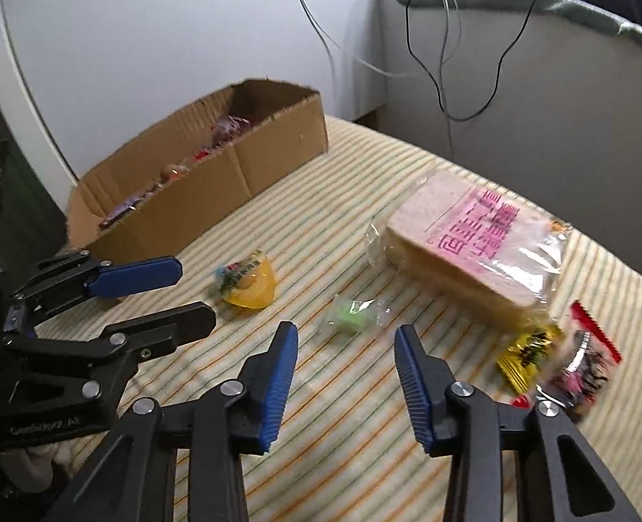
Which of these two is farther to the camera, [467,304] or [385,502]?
[467,304]

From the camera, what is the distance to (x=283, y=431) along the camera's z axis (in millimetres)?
139

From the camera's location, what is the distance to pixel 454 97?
482mm

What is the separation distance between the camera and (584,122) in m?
0.31

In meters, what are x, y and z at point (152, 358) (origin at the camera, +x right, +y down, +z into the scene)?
(-0.071, 0.040, 0.106)

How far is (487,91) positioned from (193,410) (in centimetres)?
59.7

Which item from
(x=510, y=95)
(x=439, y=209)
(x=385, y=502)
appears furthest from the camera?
(x=510, y=95)

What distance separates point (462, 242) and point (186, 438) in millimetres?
156

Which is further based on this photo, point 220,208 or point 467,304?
point 220,208

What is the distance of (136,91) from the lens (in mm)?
286

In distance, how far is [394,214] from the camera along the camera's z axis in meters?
0.18

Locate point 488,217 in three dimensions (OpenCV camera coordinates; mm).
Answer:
(100, -26, 160)

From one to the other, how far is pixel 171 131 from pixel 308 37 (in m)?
0.29

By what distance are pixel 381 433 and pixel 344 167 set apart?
0.726 ft

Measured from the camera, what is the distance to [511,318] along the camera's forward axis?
0.14m

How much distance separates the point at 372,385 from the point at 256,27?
0.47 meters

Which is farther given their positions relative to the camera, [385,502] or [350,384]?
[350,384]

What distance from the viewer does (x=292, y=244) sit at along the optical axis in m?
0.22

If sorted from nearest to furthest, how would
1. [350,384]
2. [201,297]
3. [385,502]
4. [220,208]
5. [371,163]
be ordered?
[385,502] < [350,384] < [201,297] < [220,208] < [371,163]

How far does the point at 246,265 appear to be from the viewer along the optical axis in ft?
0.64

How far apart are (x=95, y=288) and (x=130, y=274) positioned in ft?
0.08

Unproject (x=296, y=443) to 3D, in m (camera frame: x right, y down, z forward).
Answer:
(-0.014, 0.094, 0.135)

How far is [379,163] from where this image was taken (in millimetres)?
262
